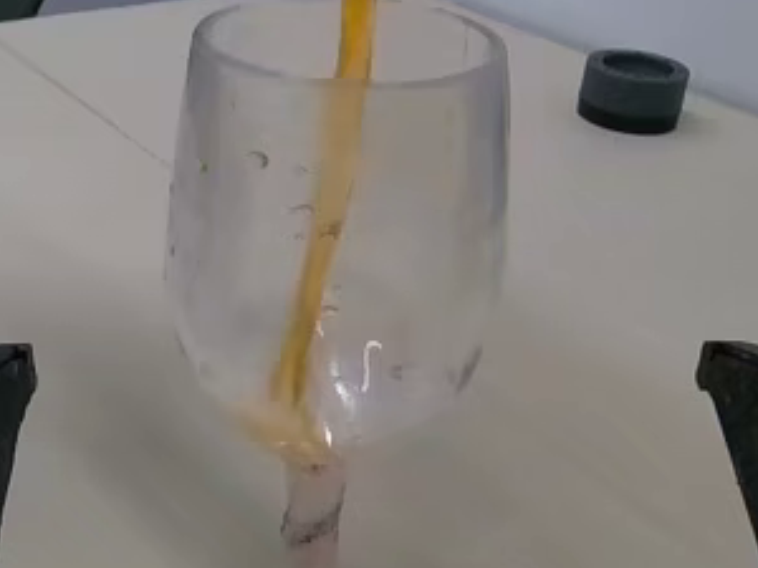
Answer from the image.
**Question:** How wide does the small black round cap measure?
**Answer:** It measures about 64 mm.

**Question:** Give the 3D distance separating the orange drink and the small black round cap.
**Answer:** About 515 mm, straight-line.

**Question:** Which is closer: the orange drink, the small black round cap?
**Answer:** the orange drink

